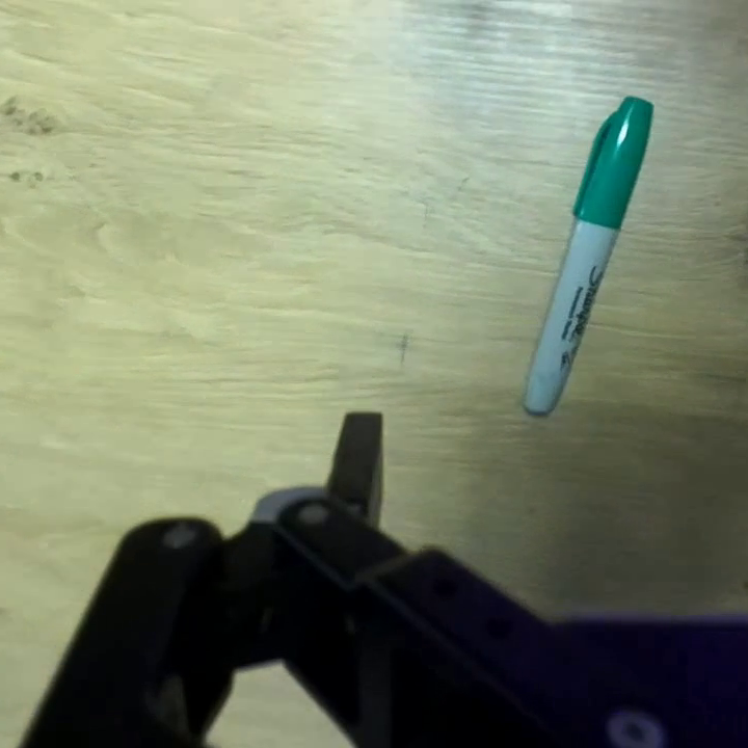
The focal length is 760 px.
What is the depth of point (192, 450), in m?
0.393
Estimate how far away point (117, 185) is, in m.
0.358
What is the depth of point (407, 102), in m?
0.329
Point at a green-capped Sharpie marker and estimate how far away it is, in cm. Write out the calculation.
Location: (622, 136)
Edges: (531, 413), (636, 98)
Size in the image = sqrt((636 - 531)**2 + (413 - 98)**2) = 332 px
Actual size ~ 14.4 cm
Depth = focal length * actual size / size in the image = 760 * 14.4 / 332 = 33.0 cm
